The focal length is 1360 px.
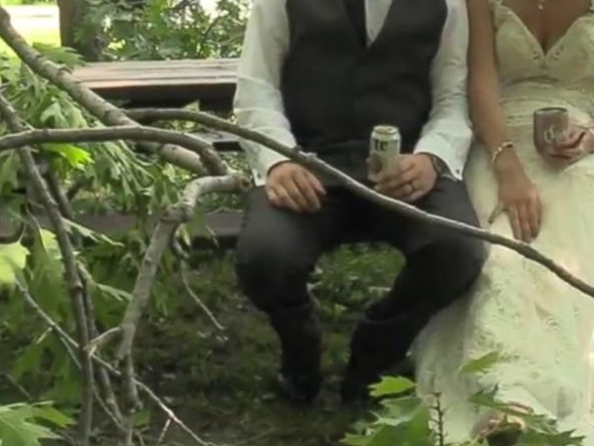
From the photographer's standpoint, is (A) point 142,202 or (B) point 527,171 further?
(B) point 527,171

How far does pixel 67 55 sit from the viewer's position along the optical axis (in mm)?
2124

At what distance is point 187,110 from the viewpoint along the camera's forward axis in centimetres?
183

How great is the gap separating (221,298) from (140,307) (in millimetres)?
3178

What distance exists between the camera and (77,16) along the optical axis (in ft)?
27.4

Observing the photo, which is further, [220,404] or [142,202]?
[220,404]

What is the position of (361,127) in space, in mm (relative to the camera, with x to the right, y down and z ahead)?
(168, -250, 3561)

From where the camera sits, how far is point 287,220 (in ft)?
11.1

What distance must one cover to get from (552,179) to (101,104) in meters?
2.03

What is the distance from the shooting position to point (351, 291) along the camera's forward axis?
4616mm

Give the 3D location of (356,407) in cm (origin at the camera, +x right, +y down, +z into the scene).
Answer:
(15, 48, 360)

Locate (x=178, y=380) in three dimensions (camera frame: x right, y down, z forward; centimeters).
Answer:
(-33, 44, 383)

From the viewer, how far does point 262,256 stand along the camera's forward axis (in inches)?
131

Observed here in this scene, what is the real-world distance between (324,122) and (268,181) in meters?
0.28

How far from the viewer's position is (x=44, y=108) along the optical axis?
7.08 feet

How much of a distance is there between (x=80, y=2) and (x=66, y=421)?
7065mm

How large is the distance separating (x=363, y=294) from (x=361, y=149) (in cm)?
117

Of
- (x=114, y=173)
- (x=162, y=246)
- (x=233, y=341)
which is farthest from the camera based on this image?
(x=233, y=341)

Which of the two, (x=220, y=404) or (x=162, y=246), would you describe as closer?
(x=162, y=246)

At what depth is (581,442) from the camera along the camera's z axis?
213cm

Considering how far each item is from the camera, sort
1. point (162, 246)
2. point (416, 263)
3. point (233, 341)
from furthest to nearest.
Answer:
point (233, 341)
point (416, 263)
point (162, 246)

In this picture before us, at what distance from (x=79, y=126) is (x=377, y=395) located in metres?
0.66

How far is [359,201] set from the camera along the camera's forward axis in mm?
3517
